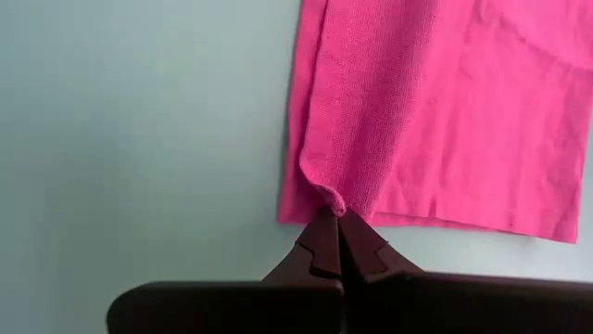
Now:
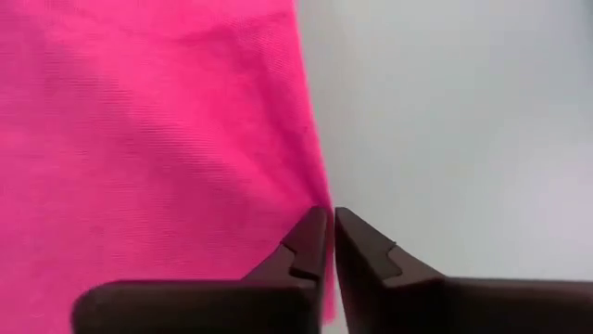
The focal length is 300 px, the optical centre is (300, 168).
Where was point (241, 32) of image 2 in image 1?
[548, 78]
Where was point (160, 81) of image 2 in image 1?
[514, 91]
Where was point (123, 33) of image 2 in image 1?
[507, 55]
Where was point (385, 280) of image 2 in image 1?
on the gripper
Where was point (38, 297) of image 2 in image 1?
[448, 198]
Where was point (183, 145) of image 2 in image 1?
[517, 135]
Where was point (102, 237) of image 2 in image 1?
[476, 174]
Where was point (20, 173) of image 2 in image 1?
[455, 121]
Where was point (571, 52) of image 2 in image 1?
out of view
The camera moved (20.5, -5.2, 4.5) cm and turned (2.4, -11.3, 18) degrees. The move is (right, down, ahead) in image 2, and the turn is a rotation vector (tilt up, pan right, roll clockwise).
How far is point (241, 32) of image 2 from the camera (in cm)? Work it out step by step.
Same point in image 1: (548, 78)
Lens distortion: small
With the camera's turn undone = (548, 78) rotated by (-2.4, 11.3, -18) degrees = (611, -20)
Disparity in x = 611 - 241 = 370 px
Pixels from centre = 611 - 300 = 311 px
Depth = (focal length * move right - pixels from centre * move ahead) / disparity = (300 * 20.5 - 311 * 4.5) / 370 = (6150 - 1399.5) / 370 = 4750.5 / 370 = 12.8 cm
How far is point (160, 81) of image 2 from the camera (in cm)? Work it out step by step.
Same point in image 1: (514, 91)
Lens distortion: small
With the camera's turn undone = (514, 91) rotated by (-2.4, 11.3, -18) degrees = (573, 10)
Disparity in x = 573 - 160 = 413 px
Pixels from centre = 573 - 300 = 273 px
Depth = (focal length * move right - pixels from centre * move ahead) / disparity = (300 * 20.5 - 273 * 4.5) / 413 = (6150 - 1228.5) / 413 = 4921.5 / 413 = 11.9 cm
